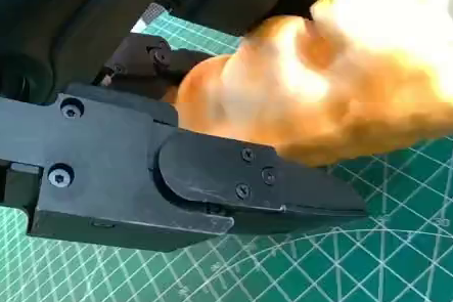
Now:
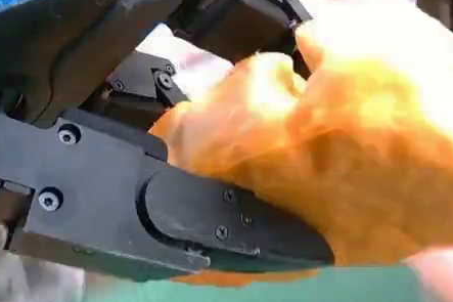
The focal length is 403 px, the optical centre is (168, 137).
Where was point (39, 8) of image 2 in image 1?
on the gripper
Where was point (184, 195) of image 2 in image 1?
moved
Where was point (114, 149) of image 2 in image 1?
moved
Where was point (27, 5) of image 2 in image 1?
on the gripper
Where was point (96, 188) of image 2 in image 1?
moved
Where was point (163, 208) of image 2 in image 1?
moved
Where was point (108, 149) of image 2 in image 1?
moved
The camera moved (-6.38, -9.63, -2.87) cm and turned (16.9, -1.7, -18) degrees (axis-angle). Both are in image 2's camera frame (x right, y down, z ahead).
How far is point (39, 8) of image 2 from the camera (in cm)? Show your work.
Match in image 1: it moves with the camera, so can't triangulate
Depth ≈ 5.7 cm
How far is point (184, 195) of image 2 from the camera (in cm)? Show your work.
Match in image 1: it moved, so can't triangulate
Depth ≈ 8.0 cm
